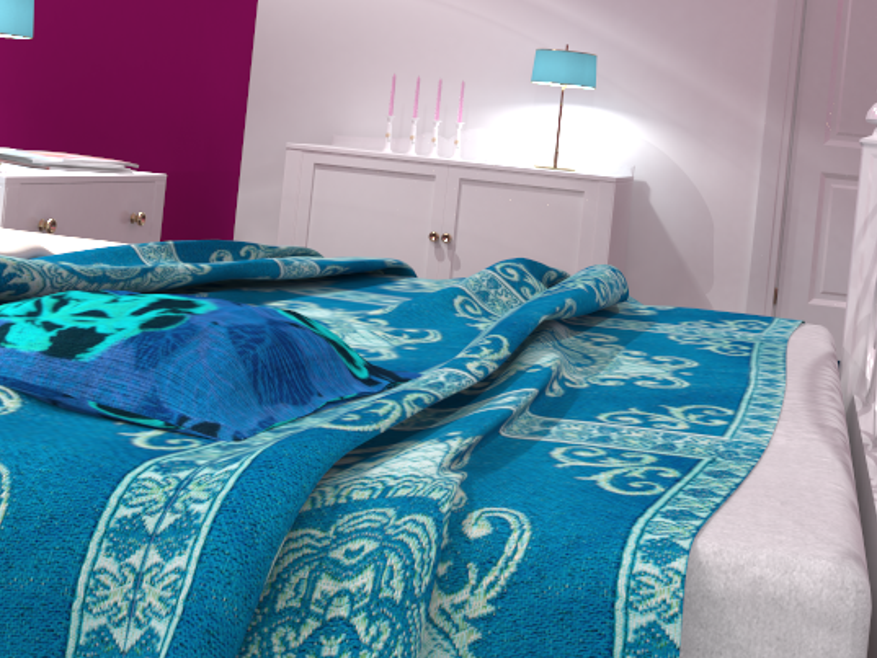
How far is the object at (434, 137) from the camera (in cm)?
513.5
